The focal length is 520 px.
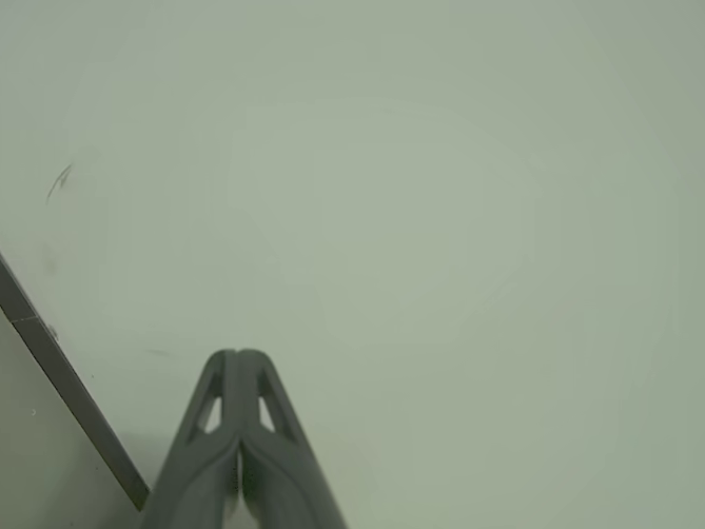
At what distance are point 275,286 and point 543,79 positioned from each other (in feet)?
1.071

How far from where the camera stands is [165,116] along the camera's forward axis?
48.6 centimetres

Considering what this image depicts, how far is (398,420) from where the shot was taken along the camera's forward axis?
27.88 inches

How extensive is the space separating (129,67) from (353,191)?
248 mm

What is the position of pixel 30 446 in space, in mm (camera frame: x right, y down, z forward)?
(-404, 231, 574)

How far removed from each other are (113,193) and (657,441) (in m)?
0.723

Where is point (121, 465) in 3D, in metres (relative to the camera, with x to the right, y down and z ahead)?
(-0.360, 0.319, 0.745)

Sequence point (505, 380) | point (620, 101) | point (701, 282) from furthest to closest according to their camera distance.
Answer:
point (505, 380) > point (701, 282) > point (620, 101)

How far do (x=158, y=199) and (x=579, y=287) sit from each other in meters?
0.455

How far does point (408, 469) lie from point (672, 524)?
0.381 metres

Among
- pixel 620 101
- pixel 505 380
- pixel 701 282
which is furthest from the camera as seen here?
pixel 505 380

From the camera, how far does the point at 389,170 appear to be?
1.720ft

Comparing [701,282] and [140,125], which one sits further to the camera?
[701,282]

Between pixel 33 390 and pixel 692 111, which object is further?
pixel 33 390

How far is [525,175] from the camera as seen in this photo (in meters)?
0.528

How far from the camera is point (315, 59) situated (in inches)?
18.40

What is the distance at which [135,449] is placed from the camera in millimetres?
751

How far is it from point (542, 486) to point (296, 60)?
2.186 ft

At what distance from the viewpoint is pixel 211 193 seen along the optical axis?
530 millimetres

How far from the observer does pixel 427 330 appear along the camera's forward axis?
2.064 feet

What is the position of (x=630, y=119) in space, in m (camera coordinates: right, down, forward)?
(0.234, -0.123, 0.494)

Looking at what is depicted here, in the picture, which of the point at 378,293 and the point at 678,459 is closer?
the point at 378,293

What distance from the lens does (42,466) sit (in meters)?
0.590
